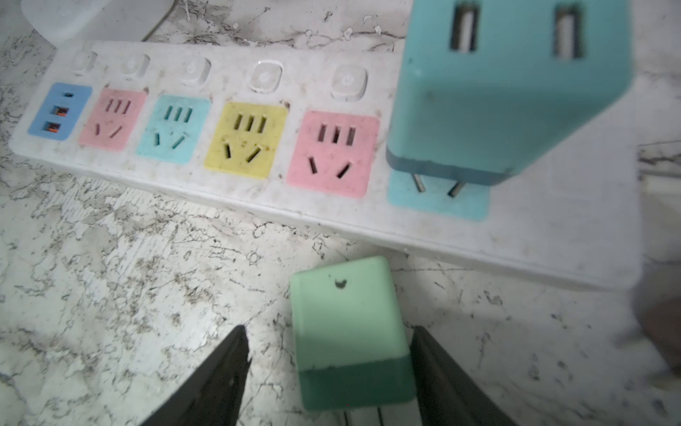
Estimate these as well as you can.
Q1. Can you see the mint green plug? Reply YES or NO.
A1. YES.

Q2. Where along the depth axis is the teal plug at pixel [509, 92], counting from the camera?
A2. 46 millimeters.

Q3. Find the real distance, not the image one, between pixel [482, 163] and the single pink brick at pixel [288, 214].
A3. This photo doesn't show any single pink brick.

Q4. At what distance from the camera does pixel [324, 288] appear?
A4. 89 millimeters.

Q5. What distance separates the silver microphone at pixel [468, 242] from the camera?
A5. I don't see any silver microphone in this image.

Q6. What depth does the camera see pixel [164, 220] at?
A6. 147 millimeters.

